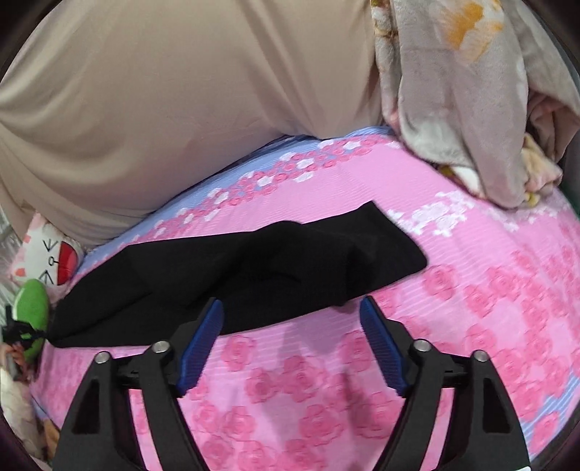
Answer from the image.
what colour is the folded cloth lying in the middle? it's black.
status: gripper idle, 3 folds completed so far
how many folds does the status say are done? it says 3 folds are done.
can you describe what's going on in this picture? a dark piece of cloth or clothing is lying loosely folded on a flowery sheet, with the two fingers of a gripper reaching in from the bottom. behind it there's a big plain beige fabric shape, and more cloth hangs at the top right. a patterned cushion and something green sit off to the left.
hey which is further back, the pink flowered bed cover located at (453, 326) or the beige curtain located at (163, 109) beige curtain
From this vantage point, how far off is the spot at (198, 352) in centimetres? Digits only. 8
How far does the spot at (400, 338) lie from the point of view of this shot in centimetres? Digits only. 8
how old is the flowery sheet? can't tell from a photo
